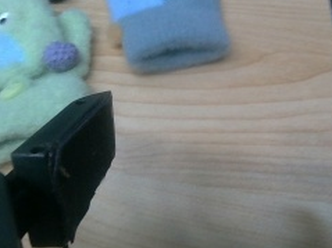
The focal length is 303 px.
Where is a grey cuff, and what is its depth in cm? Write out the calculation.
Position in the image: (168, 7)
Edge pixels: (122, 43), (223, 19)
Apparent size = √((223 - 122)² + (43 - 19)²) = 104 px
Actual size ≈ 5.8 cm
Depth = focal length · actual size / apparent size = 303 · 5.8 / 104 = 16.9 cm
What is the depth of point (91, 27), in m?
0.177
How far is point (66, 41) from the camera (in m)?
0.156
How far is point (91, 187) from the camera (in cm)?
7.9
